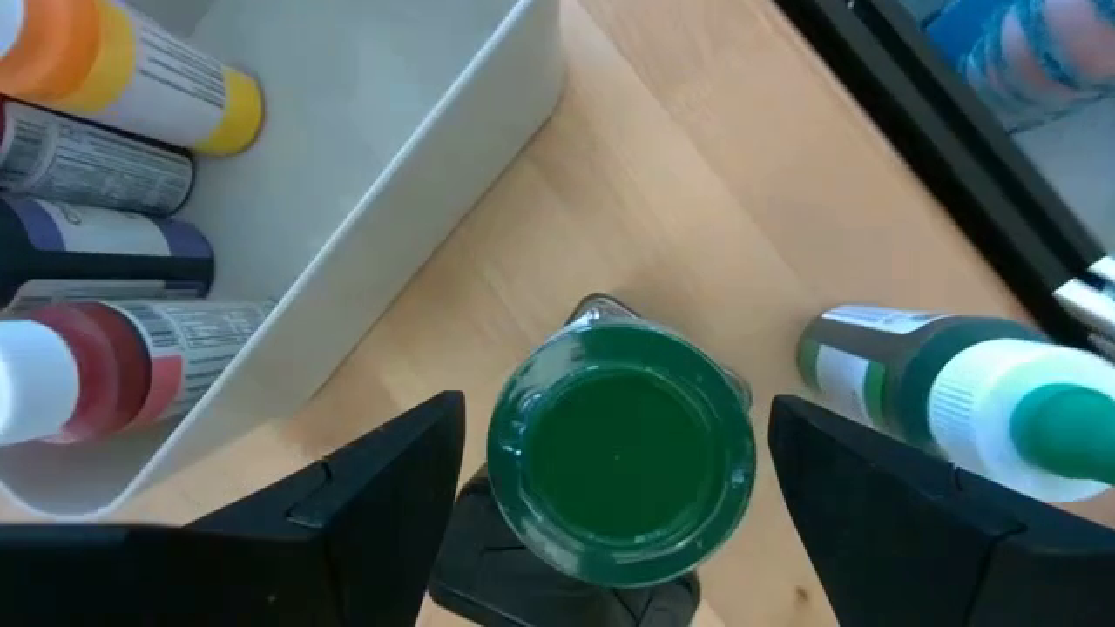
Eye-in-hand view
For the green-capped jar seen at (621, 438), is its width over 2.6 cm? Answer yes or no.
yes

How far does the camera sit from the green-capped jar seen at (621, 438)? In cm, please.
around 9.2 cm

